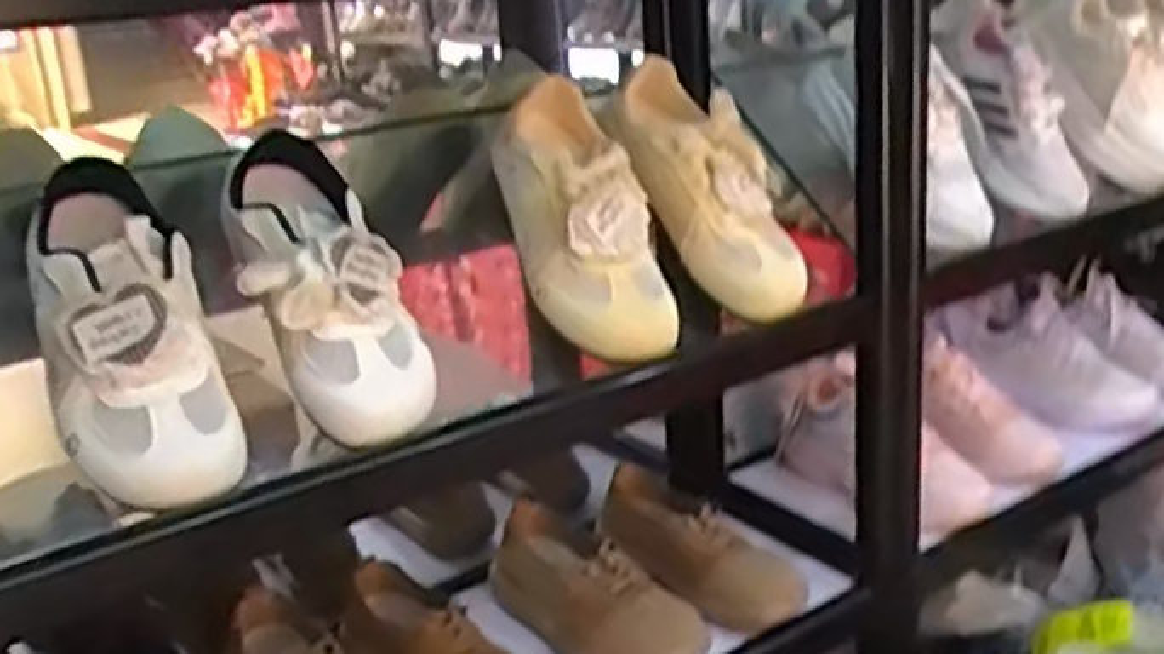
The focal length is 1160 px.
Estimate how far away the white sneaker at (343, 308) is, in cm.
74.1
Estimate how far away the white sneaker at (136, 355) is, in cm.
68.5
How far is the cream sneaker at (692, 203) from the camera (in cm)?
91.8
